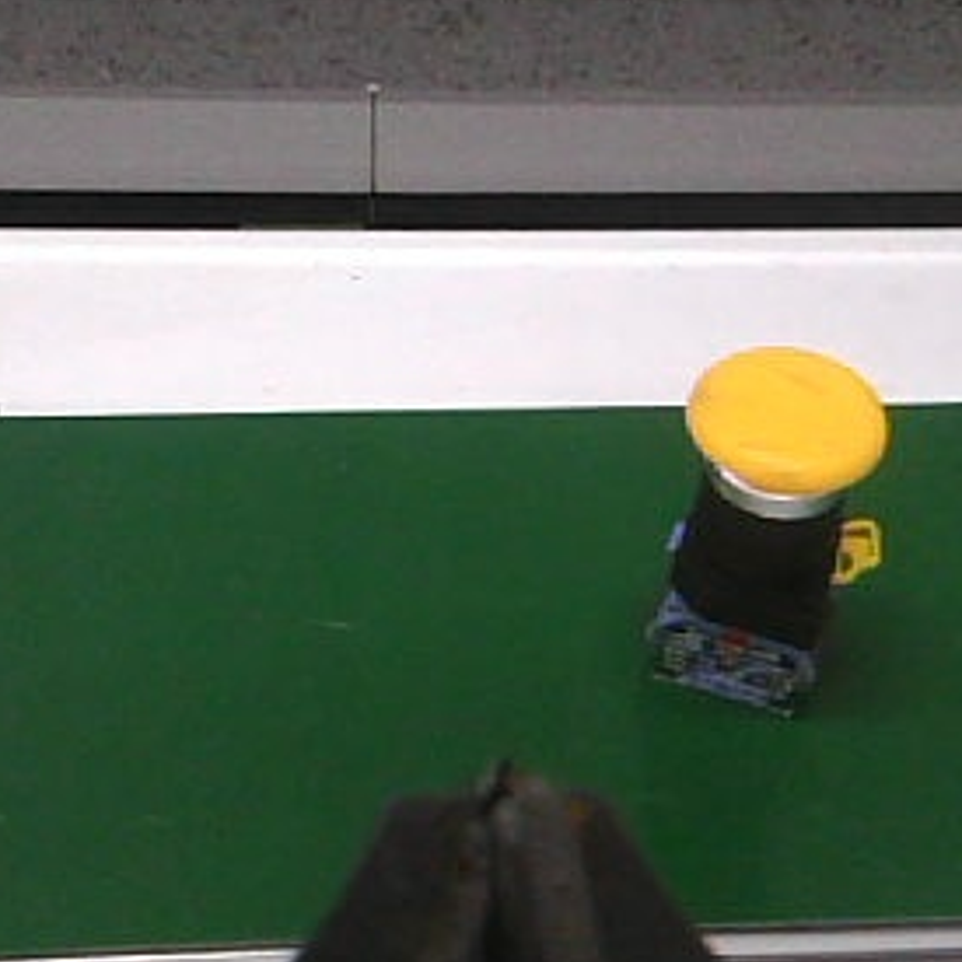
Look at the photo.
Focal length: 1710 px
In an unaltered print of this photo, which half, right or left, should you tell a friend to check for the yellow button @ [785, 418]? -> Right.
Tapping the yellow button @ [785, 418] on its right edge sends it which way, away from the centre or toward the centre of the image? -> Toward the centre.
